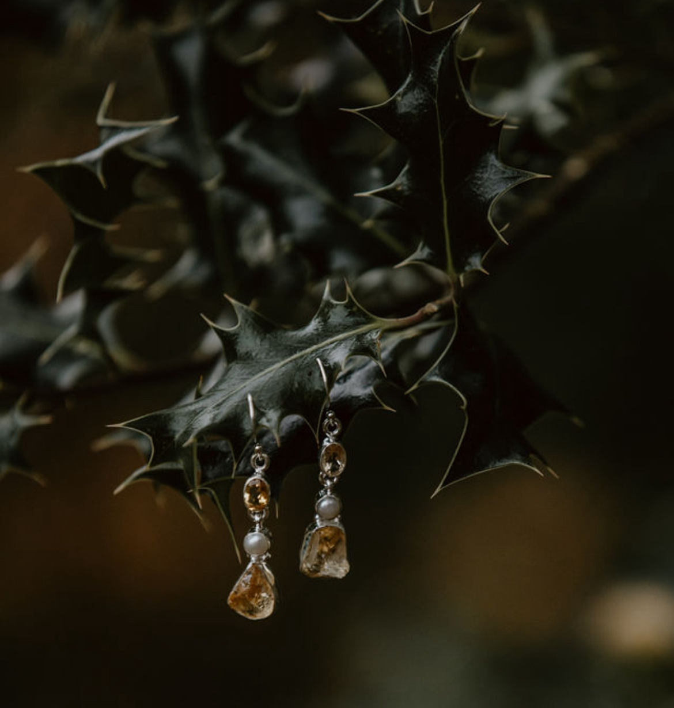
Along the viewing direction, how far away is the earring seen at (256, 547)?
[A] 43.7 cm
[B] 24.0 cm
[B] 24.0 cm
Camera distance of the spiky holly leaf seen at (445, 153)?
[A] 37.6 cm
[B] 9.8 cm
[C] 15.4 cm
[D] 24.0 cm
[D] 24.0 cm
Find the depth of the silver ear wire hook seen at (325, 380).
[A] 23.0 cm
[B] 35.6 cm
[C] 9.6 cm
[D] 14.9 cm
[A] 23.0 cm
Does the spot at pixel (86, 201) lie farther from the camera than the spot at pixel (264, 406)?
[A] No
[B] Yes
[B] Yes
